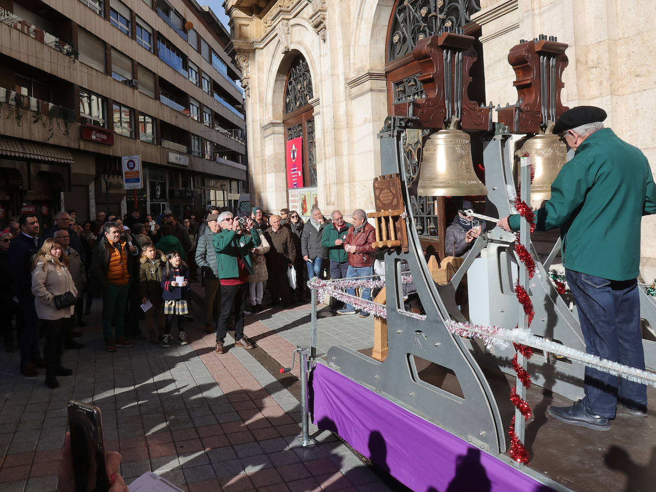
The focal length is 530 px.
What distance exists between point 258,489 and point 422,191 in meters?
2.28

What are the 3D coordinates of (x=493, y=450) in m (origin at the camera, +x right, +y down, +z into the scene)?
(0.80, 0.99, 2.60)

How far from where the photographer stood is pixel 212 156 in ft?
145

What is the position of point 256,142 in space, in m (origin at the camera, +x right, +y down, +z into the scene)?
(-1.96, -2.85, 14.66)

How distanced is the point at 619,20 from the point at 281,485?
5247 mm

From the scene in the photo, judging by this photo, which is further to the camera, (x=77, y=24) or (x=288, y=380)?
(x=77, y=24)

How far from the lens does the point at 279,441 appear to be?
4349mm

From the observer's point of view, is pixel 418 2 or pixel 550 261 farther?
pixel 418 2

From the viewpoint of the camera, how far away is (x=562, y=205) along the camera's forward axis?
2.84 m

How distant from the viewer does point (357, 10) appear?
30.8 feet

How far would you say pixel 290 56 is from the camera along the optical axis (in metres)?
12.8

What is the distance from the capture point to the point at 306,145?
12.5 m

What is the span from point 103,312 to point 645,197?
645 centimetres

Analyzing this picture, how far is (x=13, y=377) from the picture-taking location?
620 centimetres

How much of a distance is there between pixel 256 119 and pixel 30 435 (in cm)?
1128

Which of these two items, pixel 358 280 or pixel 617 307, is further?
pixel 358 280

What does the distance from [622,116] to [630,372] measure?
398 centimetres

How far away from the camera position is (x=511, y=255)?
4348 mm

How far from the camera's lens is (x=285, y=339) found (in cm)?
772

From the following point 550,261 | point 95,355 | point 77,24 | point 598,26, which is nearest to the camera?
point 550,261

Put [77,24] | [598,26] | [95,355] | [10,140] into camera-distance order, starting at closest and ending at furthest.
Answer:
[598,26] → [95,355] → [10,140] → [77,24]

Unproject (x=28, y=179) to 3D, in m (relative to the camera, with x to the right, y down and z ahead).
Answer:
(-11.63, -2.56, 20.64)

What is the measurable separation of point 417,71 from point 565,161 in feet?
16.2
